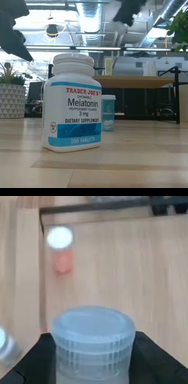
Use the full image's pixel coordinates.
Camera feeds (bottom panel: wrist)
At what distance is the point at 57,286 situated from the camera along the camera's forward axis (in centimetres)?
33.6

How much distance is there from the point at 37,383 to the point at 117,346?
0.03 m

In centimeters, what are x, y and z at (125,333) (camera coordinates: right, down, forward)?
(1.0, 1.4, 9.3)

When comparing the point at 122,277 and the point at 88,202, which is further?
the point at 88,202

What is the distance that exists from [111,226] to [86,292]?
0.10 meters

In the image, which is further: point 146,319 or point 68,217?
point 68,217

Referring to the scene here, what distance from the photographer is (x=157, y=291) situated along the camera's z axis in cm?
33.8

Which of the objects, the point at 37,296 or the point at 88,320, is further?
the point at 37,296

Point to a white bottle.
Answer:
(92, 376)

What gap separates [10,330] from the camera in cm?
45.8

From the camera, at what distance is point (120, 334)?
9.2cm

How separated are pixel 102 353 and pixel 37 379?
27 mm

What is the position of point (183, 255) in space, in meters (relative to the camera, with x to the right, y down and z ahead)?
(0.108, -0.043, 0.361)

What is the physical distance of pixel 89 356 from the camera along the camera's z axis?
0.09m

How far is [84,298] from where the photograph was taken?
0.33 metres

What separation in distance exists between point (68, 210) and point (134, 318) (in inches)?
12.74

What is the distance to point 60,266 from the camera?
32.6cm

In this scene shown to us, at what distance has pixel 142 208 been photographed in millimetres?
564
